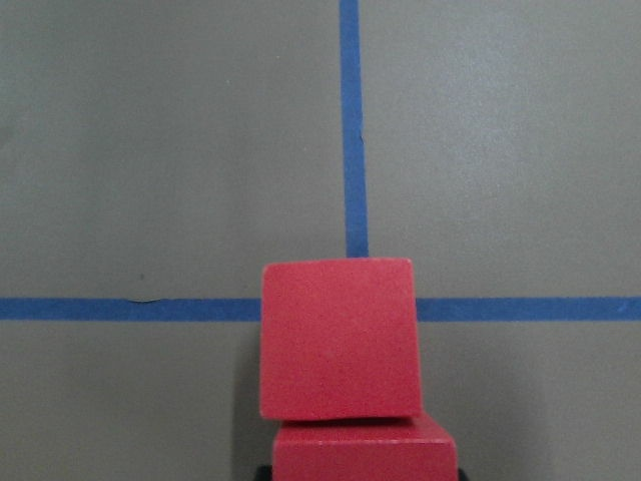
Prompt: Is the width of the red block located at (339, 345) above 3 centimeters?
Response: yes

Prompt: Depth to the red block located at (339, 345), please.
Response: approximately 14.6 centimeters

